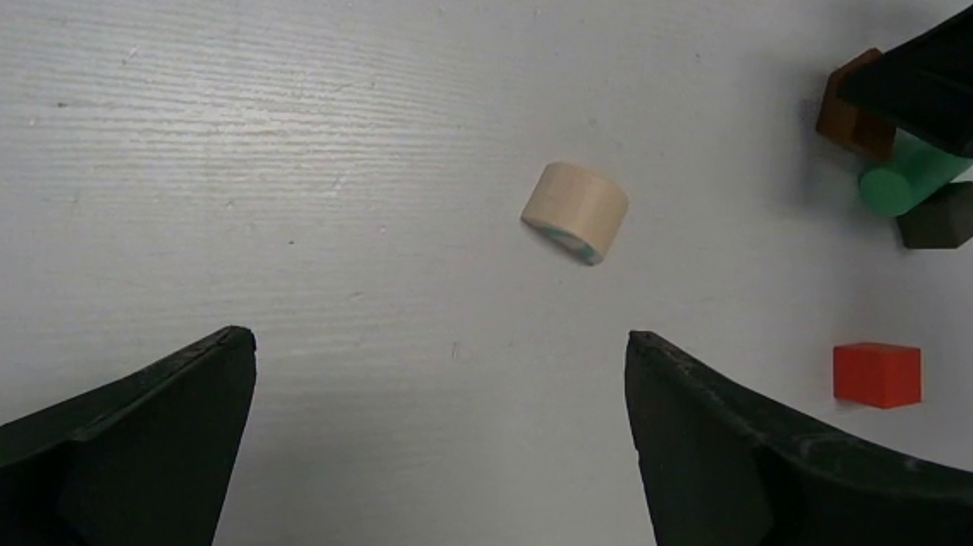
<question>Sliding a ruler held flat across the picture from its top edge downward, which of the cream block at (576, 210) or the red block at (874, 374) does the ruler reach first?
A. the cream block
B. the red block</question>
<answer>A</answer>
<question>Which direction in the camera image, right or left, would you advise sending the gripper so it ends up farther from the cream block at (576, 210)?
A. right
B. left</question>
<answer>B</answer>
<question>In a horizontally flipped copy of this photo, is the cream block at (576, 210) to the left or right of the red block at (874, 374)?
A. right
B. left</question>
<answer>A</answer>
<question>Suppose the left side of the image were blacked out. Would the red block at (874, 374) be hidden?
A. yes
B. no</question>
<answer>B</answer>
<question>With y pointing up, when moving the mouse from the cream block at (576, 210) to the red block at (874, 374), is the vertical offset negative or positive?
A. positive
B. negative</question>
<answer>B</answer>
